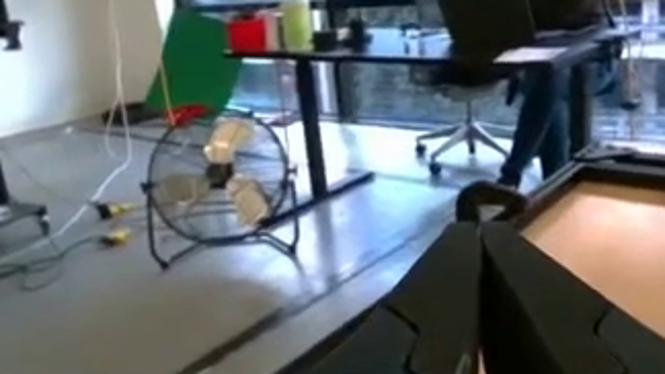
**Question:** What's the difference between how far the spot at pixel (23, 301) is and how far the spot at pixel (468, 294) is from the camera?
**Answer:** about 2.42 m

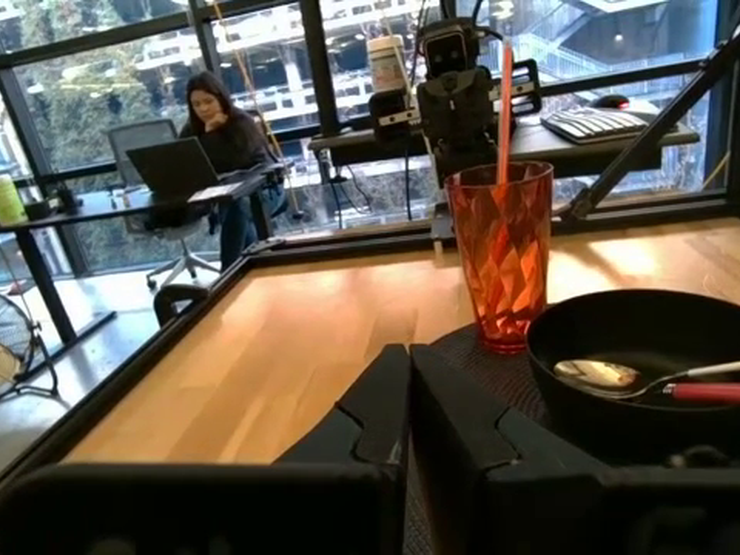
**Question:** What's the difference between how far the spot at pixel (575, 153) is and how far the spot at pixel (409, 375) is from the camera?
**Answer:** about 0.85 m

